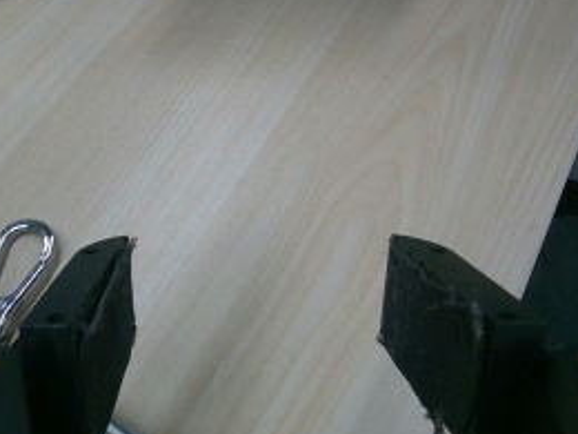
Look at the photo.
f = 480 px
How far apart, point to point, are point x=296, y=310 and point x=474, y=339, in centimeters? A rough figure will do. 10 cm
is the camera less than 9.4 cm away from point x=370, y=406 nope
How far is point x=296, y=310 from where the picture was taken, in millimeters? 168 mm
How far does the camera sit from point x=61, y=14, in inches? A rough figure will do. 8 in
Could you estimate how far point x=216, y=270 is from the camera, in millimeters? 169 mm
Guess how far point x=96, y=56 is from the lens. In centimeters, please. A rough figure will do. 20 cm
